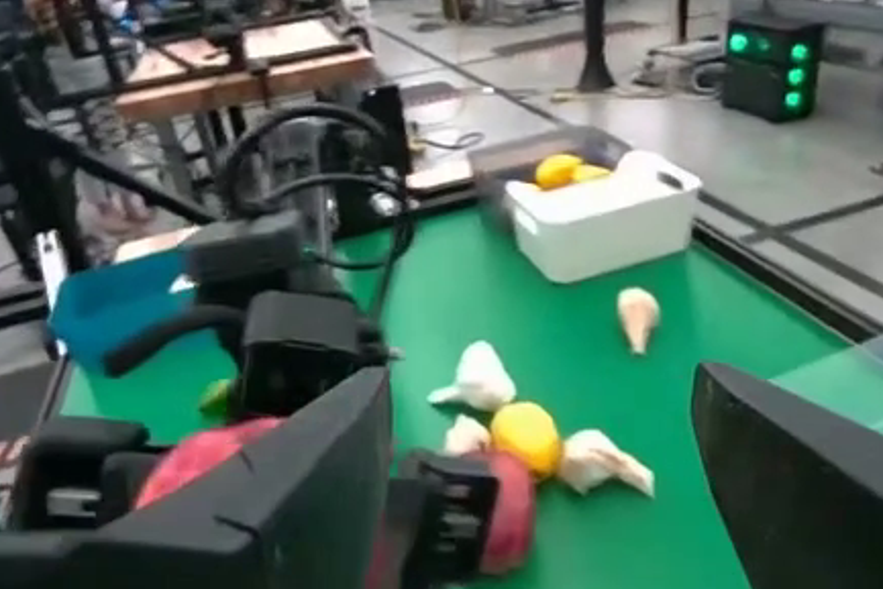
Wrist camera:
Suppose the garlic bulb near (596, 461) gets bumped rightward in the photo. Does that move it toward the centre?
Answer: No
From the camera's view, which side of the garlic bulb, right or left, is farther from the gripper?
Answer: Right
